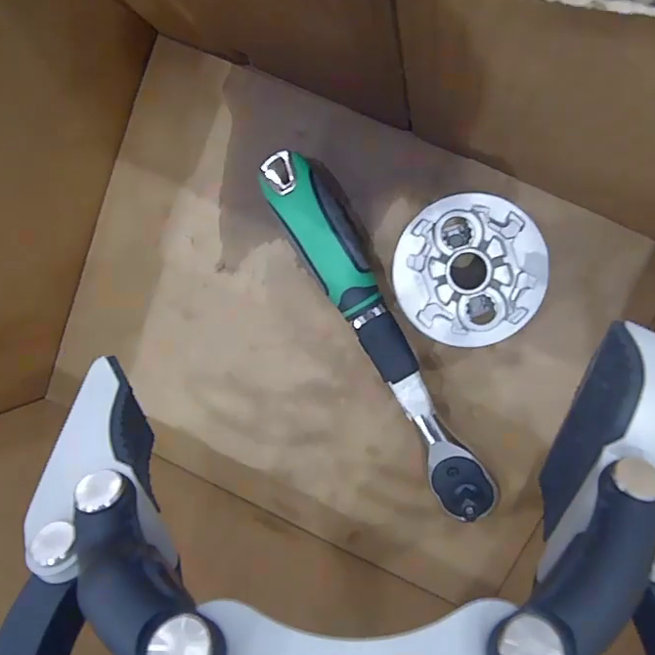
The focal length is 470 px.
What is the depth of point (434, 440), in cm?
23.0
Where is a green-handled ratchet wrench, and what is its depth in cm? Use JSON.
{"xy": [296, 184], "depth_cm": 21.8}
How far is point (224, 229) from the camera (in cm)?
24.9
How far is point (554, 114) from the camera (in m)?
0.139
